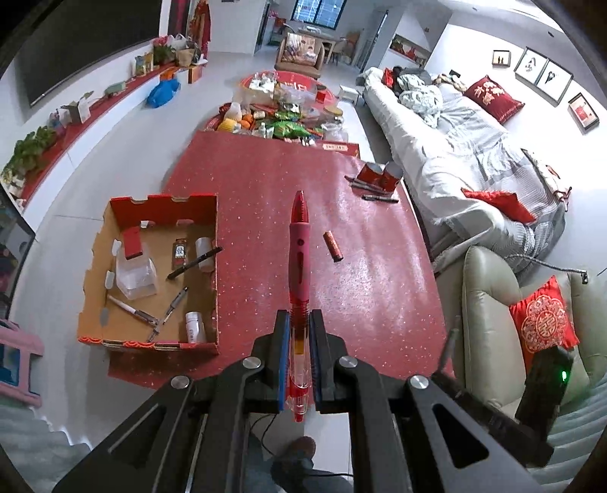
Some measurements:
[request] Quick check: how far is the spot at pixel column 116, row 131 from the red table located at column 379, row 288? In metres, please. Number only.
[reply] 2.28
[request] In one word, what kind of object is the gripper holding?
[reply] Pen
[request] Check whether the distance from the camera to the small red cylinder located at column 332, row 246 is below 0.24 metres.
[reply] No
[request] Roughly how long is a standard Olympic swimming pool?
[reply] 50 metres
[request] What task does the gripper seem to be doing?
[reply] Sorting small items on a table
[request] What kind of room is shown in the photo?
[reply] It is a home living room with seating and a table.
